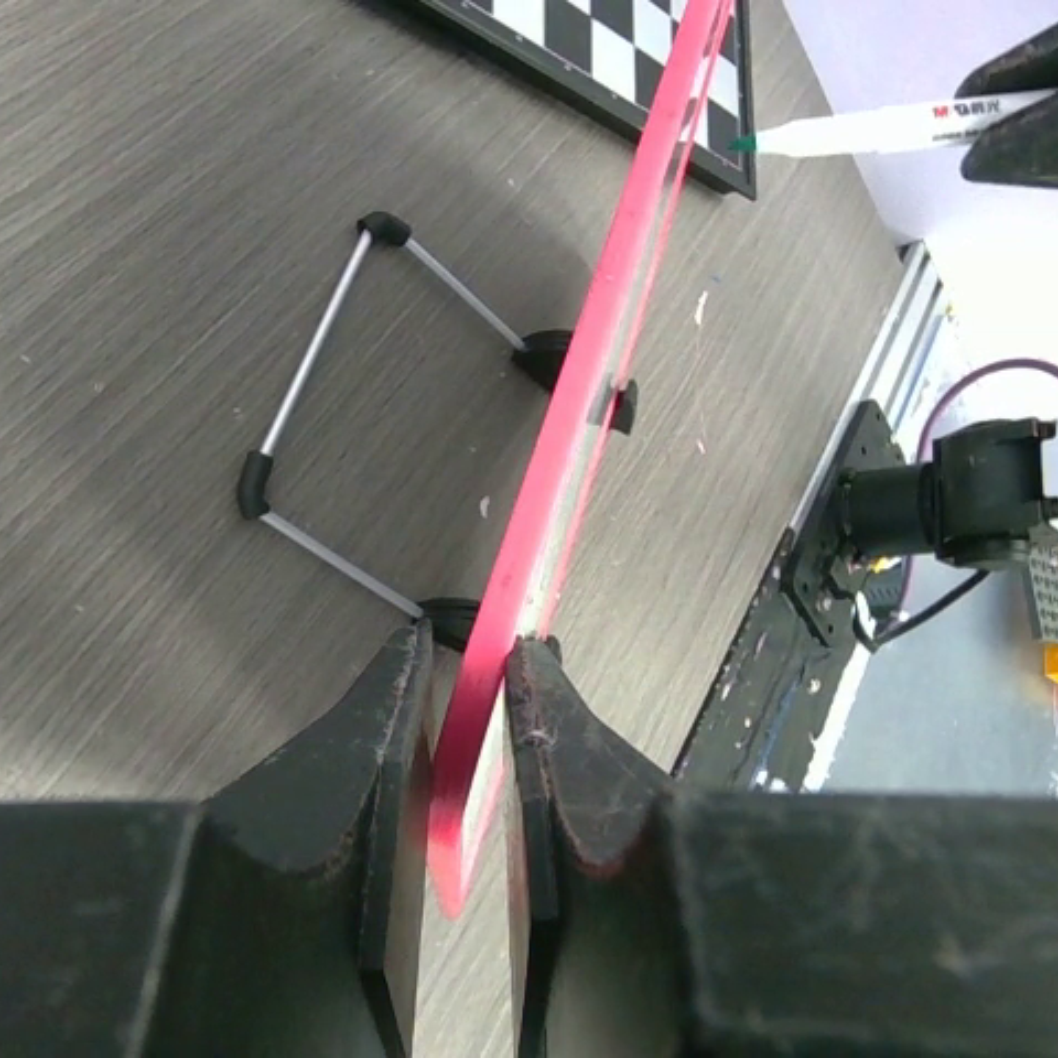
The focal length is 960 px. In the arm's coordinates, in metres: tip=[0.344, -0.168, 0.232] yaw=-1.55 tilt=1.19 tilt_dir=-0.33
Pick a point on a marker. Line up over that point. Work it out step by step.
Marker: at (909, 126)
Spot straight below the gripper: (39, 686)
Gap right in the picture ≈ 0.108 m
Gap up in the picture ≈ 0.123 m
Picture right, in the arm's axes = (cos(yaw), sin(yaw)) = (cos(-1.55), sin(-1.55)) = (0.021, -1.000)
Picture up, in the arm's axes = (-sin(yaw), cos(yaw)) = (1.000, 0.021)
Move = gap right × picture right + gap up × picture up = 0.108 × (0.021, -1.000) + 0.123 × (1.000, 0.021) = (0.125, -0.105) m
New position = tip + move = (0.344, -0.168) + (0.125, -0.105) = (0.469, -0.273) m
Distance to move = √(0.125² + (-0.105)²) = 0.163 m
Lined up already (within 0.02 m)? 0.163 ≥ 0.02, so no
